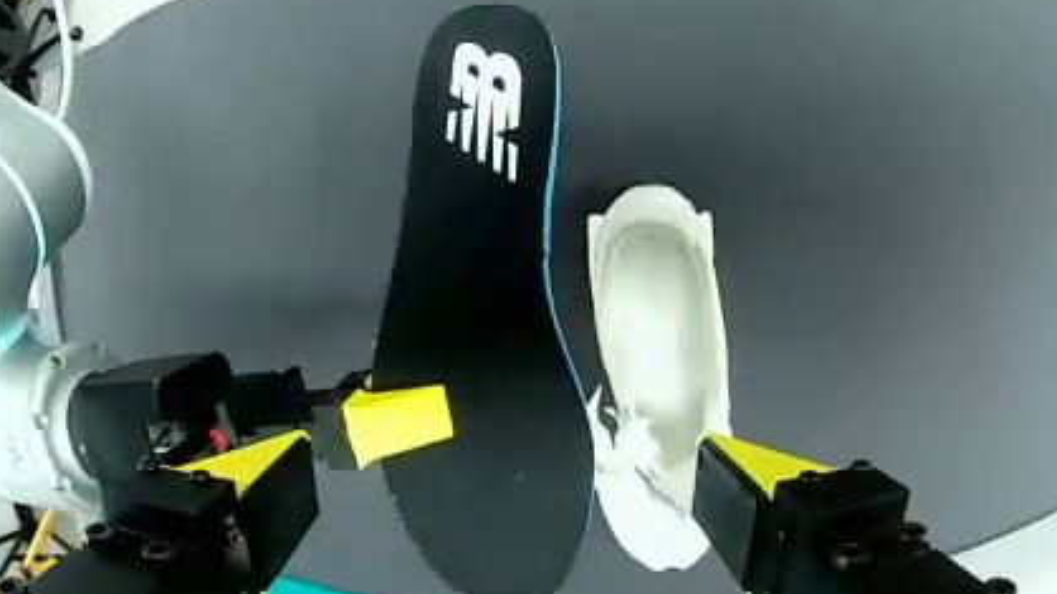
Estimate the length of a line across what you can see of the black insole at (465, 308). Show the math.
Real size ~ 6.5 cm
Opposite edges: (382, 315), (551, 301)
Size in the image = sqrt((551 - 382)**2 + (315 - 301)**2) = 170 px
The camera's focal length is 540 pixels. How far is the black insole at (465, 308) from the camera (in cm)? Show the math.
Distance from the camera = focal length * real size / size in the image = 540 * 6.5 / 170 = 20.6 cm
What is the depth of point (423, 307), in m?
0.201
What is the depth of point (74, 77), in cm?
56.9
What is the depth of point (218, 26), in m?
0.495
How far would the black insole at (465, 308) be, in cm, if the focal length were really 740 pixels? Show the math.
Distance from the camera = focal length * real size / size in the image = 740 * 6.5 / 170 = 28.3 cm
